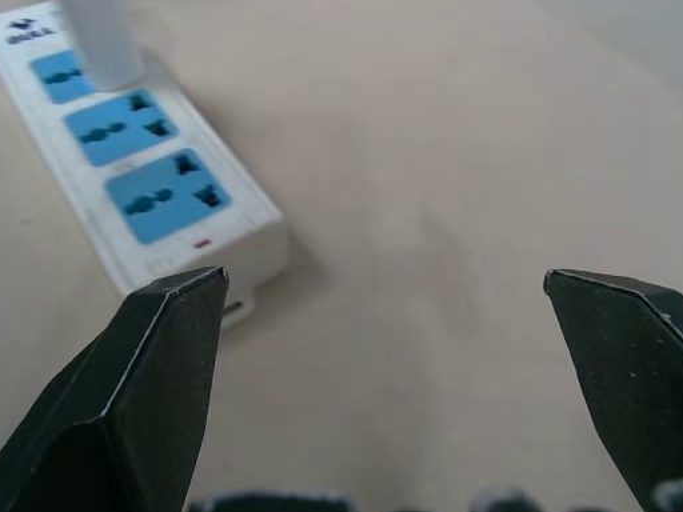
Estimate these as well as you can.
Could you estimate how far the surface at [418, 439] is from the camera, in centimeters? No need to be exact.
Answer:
17
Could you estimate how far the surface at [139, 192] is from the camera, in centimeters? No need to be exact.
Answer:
17
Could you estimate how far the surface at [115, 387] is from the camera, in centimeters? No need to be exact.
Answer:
6
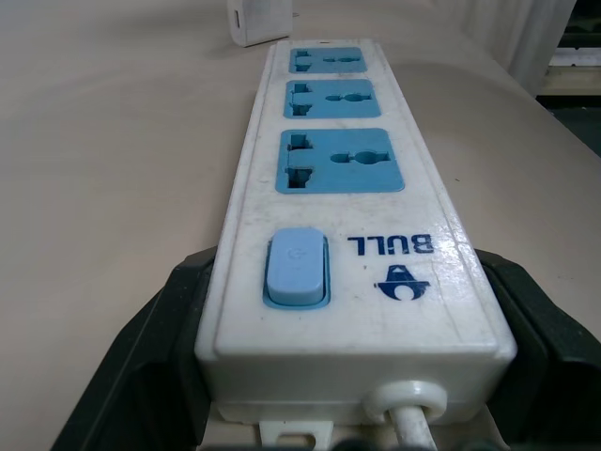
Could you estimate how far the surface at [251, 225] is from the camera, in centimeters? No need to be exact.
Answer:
8
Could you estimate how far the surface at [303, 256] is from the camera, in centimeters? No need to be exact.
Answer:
7
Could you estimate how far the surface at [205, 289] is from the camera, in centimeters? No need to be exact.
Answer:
8
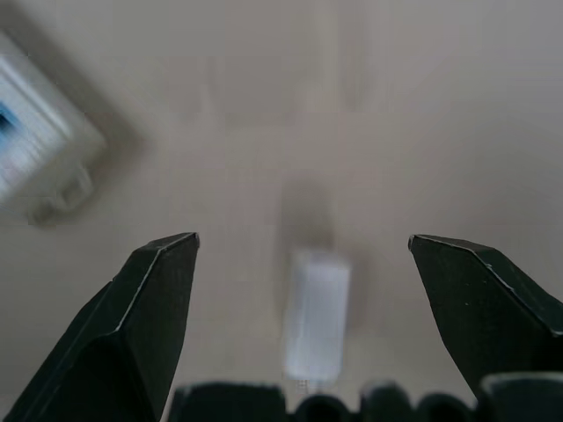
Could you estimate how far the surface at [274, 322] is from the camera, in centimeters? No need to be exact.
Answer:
17
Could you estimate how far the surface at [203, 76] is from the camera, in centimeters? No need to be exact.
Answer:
17
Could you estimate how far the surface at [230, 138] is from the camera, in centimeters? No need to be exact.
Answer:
17
